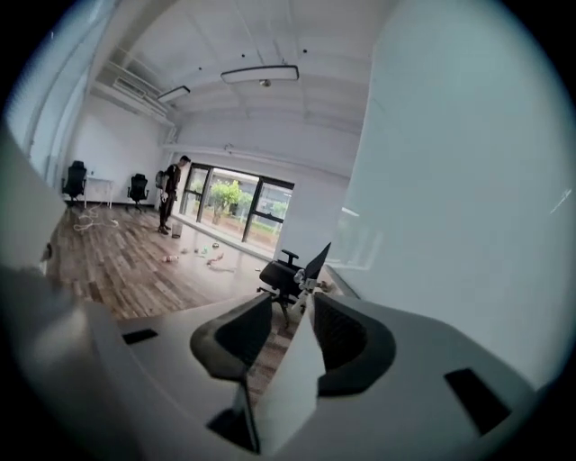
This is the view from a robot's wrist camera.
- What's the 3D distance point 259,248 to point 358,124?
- about 3.50 m
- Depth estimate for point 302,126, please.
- about 2.47 m
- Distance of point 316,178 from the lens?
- about 2.62 m
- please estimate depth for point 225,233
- about 3.50 m
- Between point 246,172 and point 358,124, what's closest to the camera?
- point 358,124
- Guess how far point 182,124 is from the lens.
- about 3.19 m
